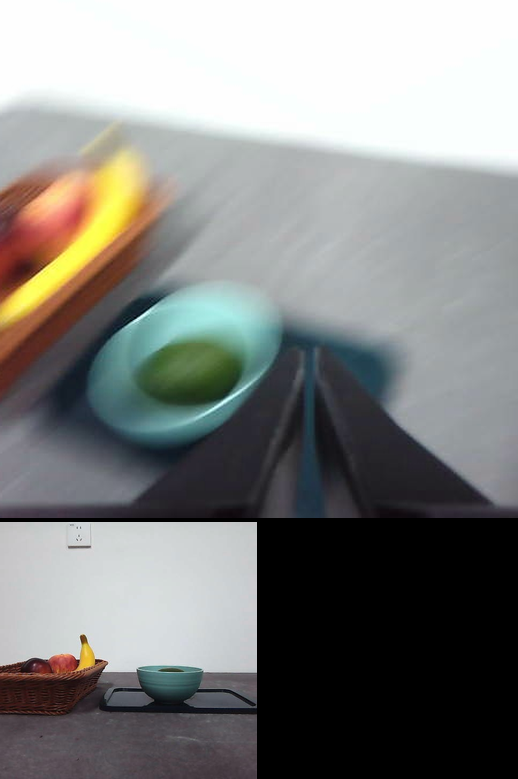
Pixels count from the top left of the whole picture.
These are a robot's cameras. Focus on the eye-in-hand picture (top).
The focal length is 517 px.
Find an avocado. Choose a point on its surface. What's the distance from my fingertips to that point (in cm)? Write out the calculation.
Where the fingertips would meet: pixel (310, 364), depth ≈ 12.3 cm
Avocado: pixel (190, 371), depth ≈ 38.9 cm
Ahead = object depth − fingertip depth = 38.9 − 12.3 = 26.6 cm
Right of the fingertips ≈ -8.8 cm
Down from the fingertips ≈ 6.9 cm
Total distance = √(ahead² + right² + down²) = √(26.6² + (-8.8)² + 6.9²) = 28.9 cm
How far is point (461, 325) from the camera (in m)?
0.482
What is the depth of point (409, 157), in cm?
72.7
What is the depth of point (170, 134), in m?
0.811
